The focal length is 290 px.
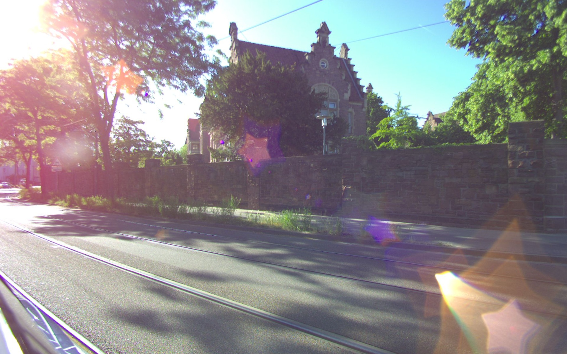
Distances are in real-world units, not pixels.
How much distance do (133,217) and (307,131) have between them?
34.6ft

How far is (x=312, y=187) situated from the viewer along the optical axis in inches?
454

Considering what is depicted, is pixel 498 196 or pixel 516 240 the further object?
pixel 498 196

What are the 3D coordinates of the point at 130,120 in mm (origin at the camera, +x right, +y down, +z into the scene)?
(-22862, -8223, 45213)

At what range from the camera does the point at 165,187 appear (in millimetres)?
18078

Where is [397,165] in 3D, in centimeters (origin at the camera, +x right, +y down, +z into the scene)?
(384, -34, 953)

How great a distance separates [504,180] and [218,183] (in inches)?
458

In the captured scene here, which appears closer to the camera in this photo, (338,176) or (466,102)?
(338,176)

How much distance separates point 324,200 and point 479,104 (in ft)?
31.9

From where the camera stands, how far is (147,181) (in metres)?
19.4

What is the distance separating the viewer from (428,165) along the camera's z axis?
9.00 meters

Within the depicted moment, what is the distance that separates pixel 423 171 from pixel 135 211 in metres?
11.7

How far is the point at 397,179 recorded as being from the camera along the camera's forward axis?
9529mm

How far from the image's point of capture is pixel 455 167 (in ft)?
27.9

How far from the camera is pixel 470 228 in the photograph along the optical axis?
7996mm

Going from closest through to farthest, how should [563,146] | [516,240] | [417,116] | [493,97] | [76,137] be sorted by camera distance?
1. [516,240]
2. [563,146]
3. [493,97]
4. [76,137]
5. [417,116]

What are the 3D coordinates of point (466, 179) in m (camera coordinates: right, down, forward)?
(5.30, 0.09, 8.34)

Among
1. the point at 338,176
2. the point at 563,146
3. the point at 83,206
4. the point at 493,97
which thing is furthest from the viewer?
the point at 83,206

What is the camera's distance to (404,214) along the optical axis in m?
9.33

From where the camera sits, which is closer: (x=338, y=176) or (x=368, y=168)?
(x=368, y=168)

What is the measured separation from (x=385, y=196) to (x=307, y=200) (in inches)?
123

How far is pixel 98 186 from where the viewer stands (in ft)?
80.3

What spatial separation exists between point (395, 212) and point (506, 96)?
9.27 meters
